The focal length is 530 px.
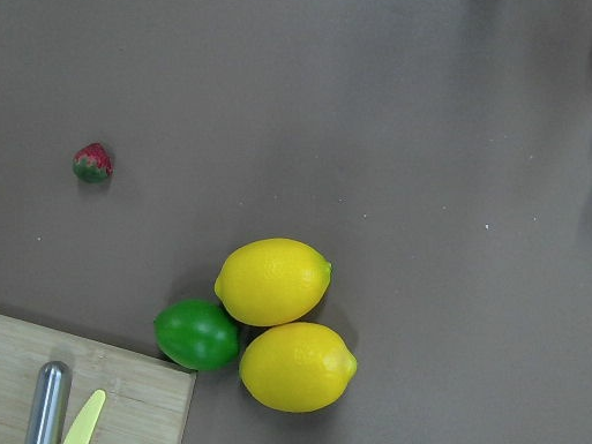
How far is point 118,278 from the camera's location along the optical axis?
46.9cm

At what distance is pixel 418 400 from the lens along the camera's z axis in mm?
431

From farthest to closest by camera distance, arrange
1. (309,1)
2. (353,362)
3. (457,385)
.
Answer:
(309,1) > (457,385) > (353,362)

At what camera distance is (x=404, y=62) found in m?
0.452

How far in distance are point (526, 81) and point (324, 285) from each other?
0.234 meters

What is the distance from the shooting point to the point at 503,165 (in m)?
0.435

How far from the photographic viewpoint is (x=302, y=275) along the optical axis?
398 mm

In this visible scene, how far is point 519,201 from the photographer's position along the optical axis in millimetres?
432

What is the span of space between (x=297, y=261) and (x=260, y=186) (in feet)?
0.298

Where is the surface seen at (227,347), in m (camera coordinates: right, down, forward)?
(-0.053, 0.098, 0.415)

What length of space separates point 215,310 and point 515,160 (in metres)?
0.269

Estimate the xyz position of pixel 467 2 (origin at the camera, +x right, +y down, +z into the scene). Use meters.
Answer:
(0.143, -0.183, 0.448)

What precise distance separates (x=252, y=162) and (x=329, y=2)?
15.4 cm

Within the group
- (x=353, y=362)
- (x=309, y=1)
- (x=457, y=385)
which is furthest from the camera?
(x=309, y=1)

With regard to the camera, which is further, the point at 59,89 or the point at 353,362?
the point at 59,89

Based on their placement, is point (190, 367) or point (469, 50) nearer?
point (190, 367)

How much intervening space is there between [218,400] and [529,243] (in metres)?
0.285

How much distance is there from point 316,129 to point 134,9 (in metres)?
0.205

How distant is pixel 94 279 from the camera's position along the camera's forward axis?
18.60 inches

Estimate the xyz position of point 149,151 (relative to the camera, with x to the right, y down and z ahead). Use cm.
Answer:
(-13.1, -6.3, 47.5)

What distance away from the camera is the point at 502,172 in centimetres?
43.5

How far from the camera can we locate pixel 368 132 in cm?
45.1

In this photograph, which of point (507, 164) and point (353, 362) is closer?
point (353, 362)
